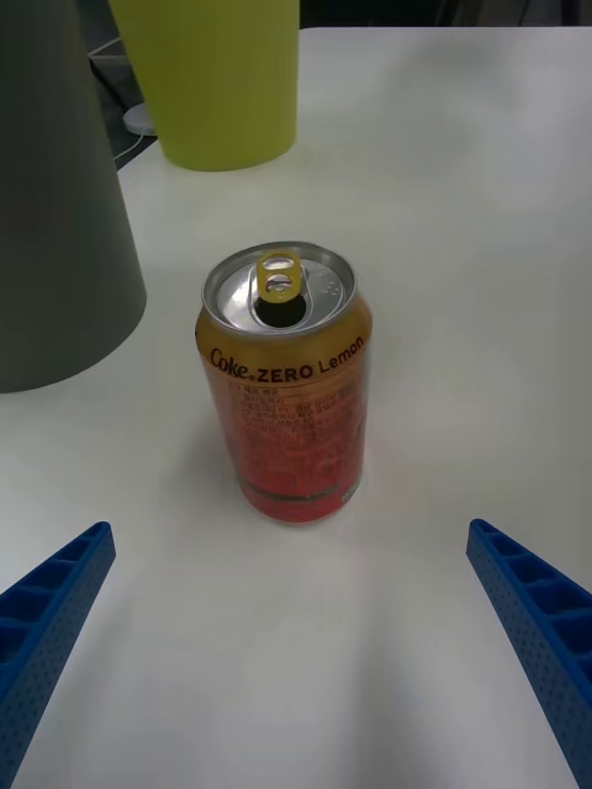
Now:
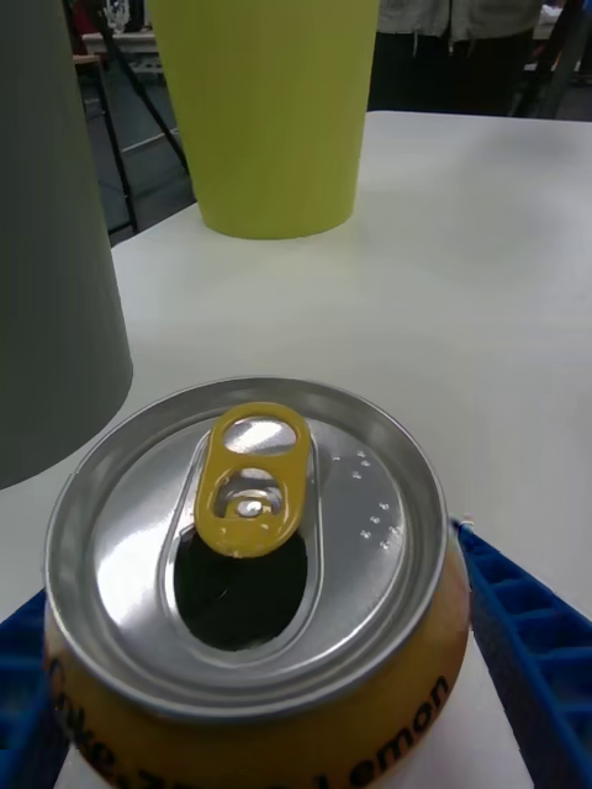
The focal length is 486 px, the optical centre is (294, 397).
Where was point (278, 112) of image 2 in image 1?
[223, 57]
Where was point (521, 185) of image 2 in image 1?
[439, 96]
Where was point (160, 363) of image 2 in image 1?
[165, 280]
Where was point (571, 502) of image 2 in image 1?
[466, 331]
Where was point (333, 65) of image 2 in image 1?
[265, 10]
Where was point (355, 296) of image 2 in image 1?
[307, 211]
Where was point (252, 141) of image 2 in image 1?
[204, 84]
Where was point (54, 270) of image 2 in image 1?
[96, 212]
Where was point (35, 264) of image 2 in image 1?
[84, 209]
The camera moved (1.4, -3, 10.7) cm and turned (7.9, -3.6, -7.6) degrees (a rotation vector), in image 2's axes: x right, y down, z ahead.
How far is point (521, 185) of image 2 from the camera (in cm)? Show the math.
Match in image 1: (439, 96)
Lens distortion: small
With the camera's turn undone = (439, 96) rotated by (-7.9, 3.6, 7.6) degrees = (494, 198)
Shift in x = 494 - 521 = -27 px
Pixels from centre = 494 - 294 = 200 px
Depth = (focal length * move right - pixels from centre * move ahead) / shift = (486 * 1.4 - 200 * 10.7) / (-27) = (680.4 - 2140) / (-27) = -1459.6 / (-27) = 54.1 cm
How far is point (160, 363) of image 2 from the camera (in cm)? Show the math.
Match in image 1: (165, 280)
Lens distortion: small
With the camera's turn undone = (165, 280) rotated by (-7.9, 3.6, 7.6) degrees = (211, 337)
Shift in x = 211 - 160 = 51 px
Pixels from centre = 211 - 294 = -83 px
Depth = (focal length * move right - pixels from centre * move ahead) / shift = (486 * 1.4 - (-83) * 10.7) / 51 = (680.4 - (-888.1)) / 51 = 1568.5 / 51 = 30.8 cm
